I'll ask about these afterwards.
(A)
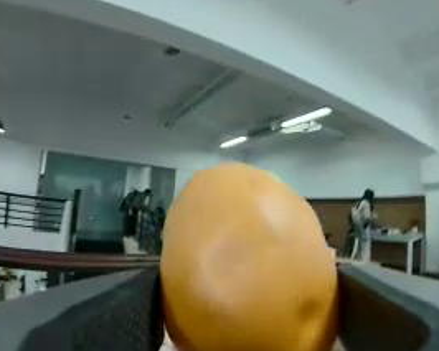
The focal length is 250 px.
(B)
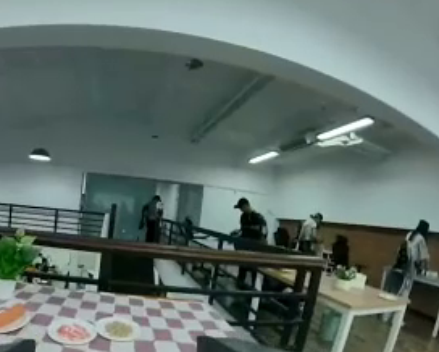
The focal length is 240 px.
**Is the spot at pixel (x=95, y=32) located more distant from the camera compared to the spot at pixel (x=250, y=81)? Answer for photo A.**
No

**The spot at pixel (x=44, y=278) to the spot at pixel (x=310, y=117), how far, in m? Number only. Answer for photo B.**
5.38

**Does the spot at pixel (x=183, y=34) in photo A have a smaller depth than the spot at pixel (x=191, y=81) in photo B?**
Yes

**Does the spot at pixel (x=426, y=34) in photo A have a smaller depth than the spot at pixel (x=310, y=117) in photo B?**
Yes

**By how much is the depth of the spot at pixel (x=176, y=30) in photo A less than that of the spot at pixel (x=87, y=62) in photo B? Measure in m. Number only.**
2.16

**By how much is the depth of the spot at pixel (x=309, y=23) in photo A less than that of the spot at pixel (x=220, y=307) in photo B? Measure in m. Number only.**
1.00

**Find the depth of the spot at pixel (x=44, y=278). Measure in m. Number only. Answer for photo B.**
0.93

